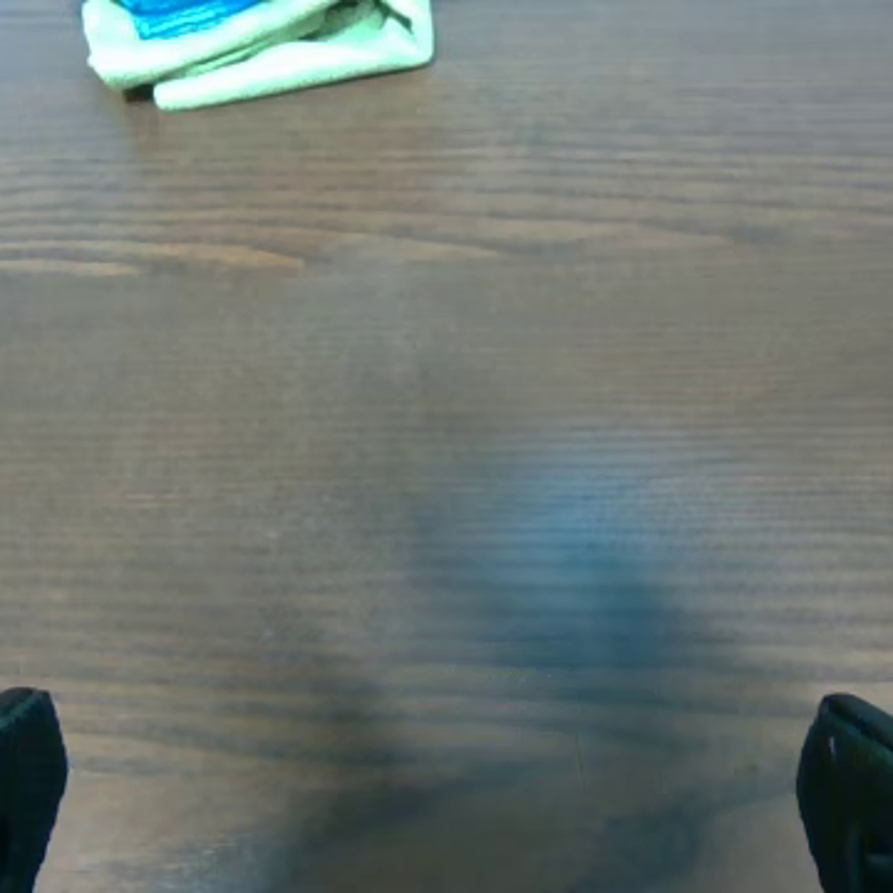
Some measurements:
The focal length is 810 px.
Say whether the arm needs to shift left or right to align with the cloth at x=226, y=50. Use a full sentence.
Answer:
With respect to the fingers, the cloth at x=226, y=50 is located on the left.
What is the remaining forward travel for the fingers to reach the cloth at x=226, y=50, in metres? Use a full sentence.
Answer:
The forward offset of the cloth at x=226, y=50 from the gripper's fingertips along the approach axis is 0.32 metres.
